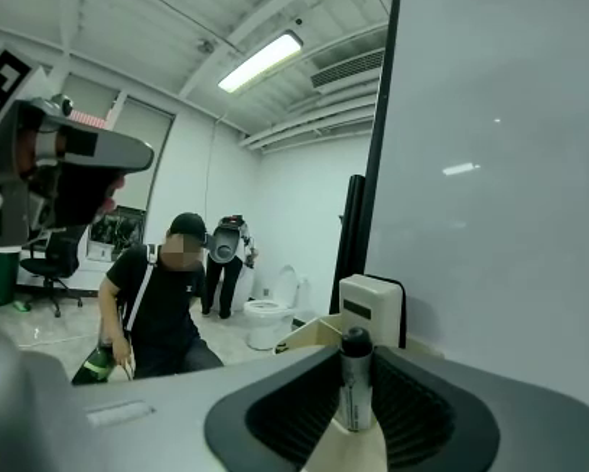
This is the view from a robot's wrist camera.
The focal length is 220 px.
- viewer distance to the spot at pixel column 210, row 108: 3.47 metres
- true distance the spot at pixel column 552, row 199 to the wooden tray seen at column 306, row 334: 0.25 metres
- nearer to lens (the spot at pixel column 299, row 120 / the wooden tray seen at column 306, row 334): the wooden tray seen at column 306, row 334
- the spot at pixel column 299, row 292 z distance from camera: 2.32 metres
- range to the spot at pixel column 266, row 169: 4.21 metres
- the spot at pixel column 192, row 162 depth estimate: 3.67 metres
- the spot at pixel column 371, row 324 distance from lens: 0.16 metres
